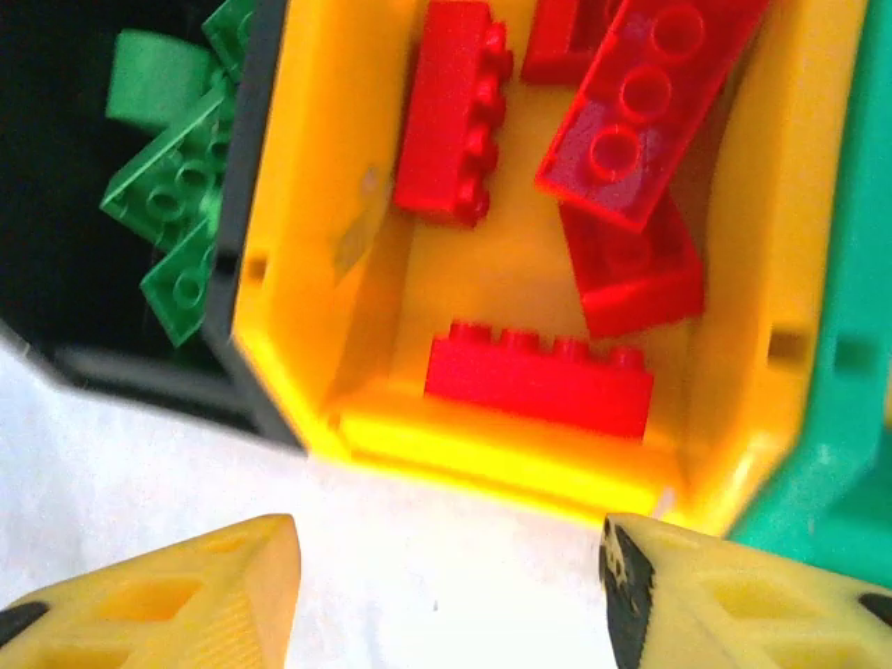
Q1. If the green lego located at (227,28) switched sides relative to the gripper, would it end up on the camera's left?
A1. no

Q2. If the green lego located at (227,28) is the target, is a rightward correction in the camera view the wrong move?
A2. yes

